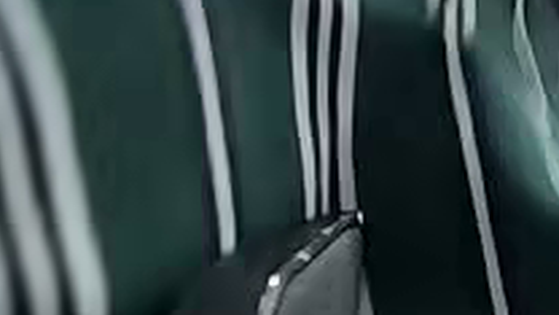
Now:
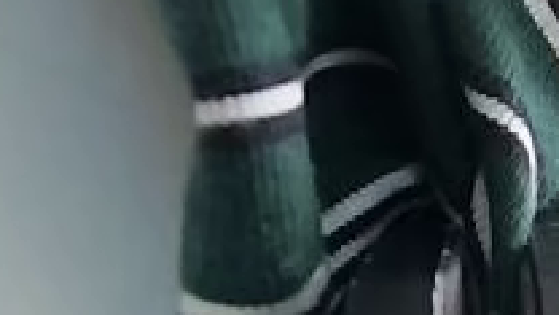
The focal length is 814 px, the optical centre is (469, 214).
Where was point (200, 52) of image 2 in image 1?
moved
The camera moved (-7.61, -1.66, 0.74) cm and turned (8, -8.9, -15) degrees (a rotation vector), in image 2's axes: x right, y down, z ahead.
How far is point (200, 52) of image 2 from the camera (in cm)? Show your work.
Same point in image 1: it moved, so can't triangulate
Depth by eye ≈ 7.0 cm
